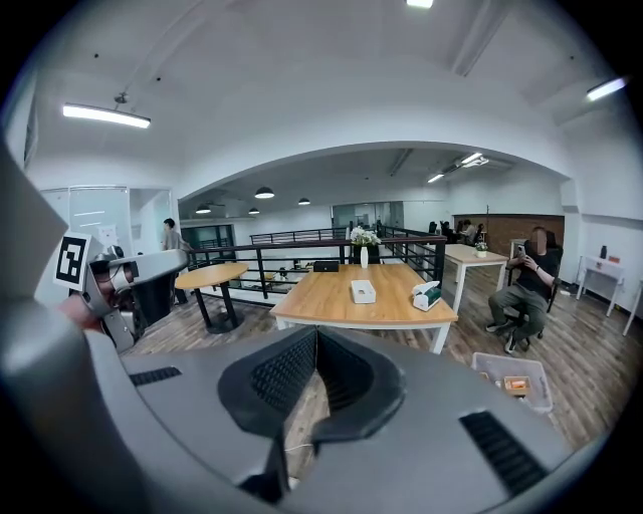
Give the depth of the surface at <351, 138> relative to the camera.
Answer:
60.5 in from the camera.
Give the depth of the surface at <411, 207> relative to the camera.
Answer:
227.2 in from the camera.
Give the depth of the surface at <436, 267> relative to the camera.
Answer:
66.6 in from the camera.
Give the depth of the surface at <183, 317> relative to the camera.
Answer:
73.8 in from the camera.
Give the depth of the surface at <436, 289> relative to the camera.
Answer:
27.2 in from the camera.
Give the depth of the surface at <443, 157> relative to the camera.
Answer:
146.0 in from the camera.
